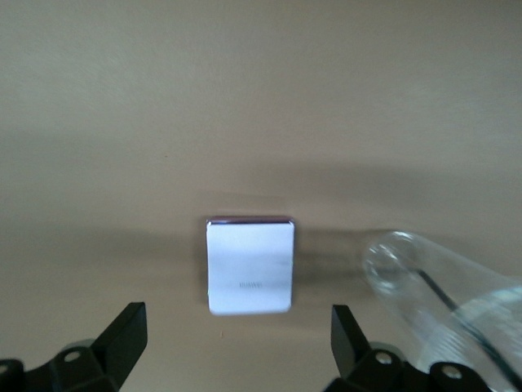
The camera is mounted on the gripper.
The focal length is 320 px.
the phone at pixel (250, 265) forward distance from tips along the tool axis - 111 mm
